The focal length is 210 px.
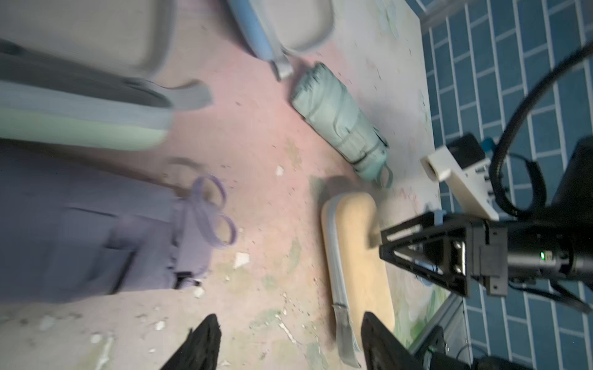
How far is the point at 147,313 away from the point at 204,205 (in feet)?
0.26

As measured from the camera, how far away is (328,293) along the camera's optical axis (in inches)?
10.23

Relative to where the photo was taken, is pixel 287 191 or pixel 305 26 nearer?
pixel 287 191

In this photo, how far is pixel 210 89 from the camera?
7.18 inches

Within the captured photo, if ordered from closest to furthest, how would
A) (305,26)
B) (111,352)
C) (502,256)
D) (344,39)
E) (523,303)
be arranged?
(111,352) → (502,256) → (305,26) → (344,39) → (523,303)

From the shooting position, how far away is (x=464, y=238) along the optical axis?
200mm

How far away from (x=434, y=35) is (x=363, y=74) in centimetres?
46.6

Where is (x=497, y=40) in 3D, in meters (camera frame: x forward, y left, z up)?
(0.517, -0.515, 0.367)

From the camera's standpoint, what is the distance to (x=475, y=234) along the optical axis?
0.643ft

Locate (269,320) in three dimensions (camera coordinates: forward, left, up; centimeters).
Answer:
(20.4, 2.0, -11.2)

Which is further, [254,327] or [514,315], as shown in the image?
[514,315]

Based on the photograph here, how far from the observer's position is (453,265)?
20.0cm

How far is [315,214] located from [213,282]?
134 millimetres

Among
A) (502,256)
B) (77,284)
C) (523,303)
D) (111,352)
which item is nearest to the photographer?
(77,284)

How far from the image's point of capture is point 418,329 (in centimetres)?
42.6

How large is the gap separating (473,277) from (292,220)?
7.23 inches

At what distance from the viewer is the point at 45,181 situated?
0.346ft

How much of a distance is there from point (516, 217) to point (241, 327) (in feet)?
0.96

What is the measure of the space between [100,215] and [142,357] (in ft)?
0.31

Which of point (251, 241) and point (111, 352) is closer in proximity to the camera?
point (111, 352)

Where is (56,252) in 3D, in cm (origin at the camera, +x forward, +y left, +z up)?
(10.2, 11.5, -2.5)

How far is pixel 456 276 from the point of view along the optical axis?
0.650 ft

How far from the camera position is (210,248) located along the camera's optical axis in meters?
0.15
